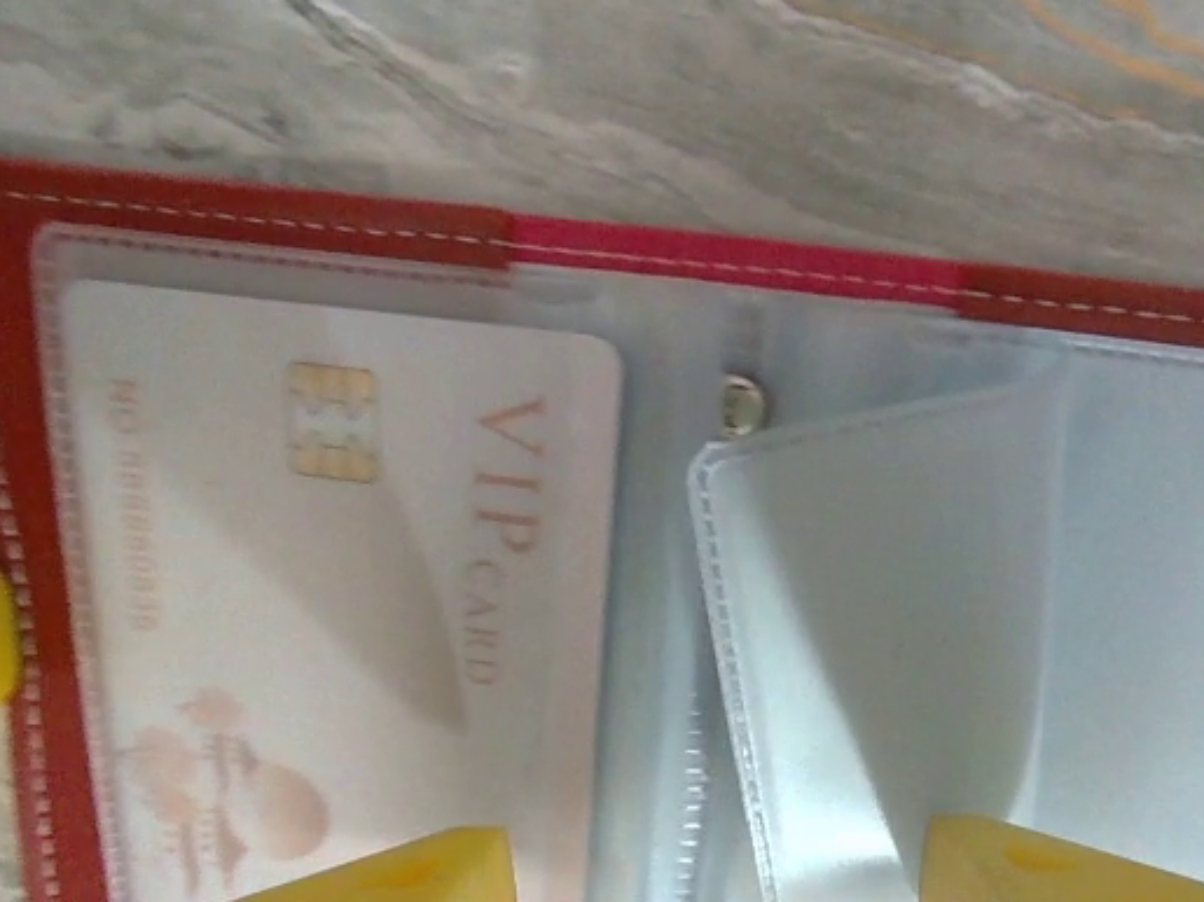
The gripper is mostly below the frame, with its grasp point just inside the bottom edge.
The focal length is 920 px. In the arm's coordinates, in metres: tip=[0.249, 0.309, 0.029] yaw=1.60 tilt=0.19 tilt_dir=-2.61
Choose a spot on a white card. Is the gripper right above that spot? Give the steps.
White card: at (340, 512)
Spot straight below the gripper: (726, 810)
Gap right in the picture ≈ -0.041 m
Gap up in the picture ≈ 0.034 m
Picture right, in the arm's axes = (cos(yaw), sin(yaw)) = (cos(1.60), sin(1.60)) = (-0.029, 1.000)
Picture up, in the arm's axes = (-sin(yaw), cos(yaw)) = (-1.000, -0.029)
Move = gap right × picture right + gap up × picture up = -0.041 × (-0.029, 1.000) + 0.034 × (-1.000, -0.029) = (-0.033, -0.042) m
Goal = tip + move = (0.249, 0.309) + (-0.033, -0.042) = (0.216, 0.267) m
Distance to move = √((-0.033)² + (-0.042)²) = 0.053 m
Lined up (within 0.02 m)? 0.053 ≥ 0.02, so no
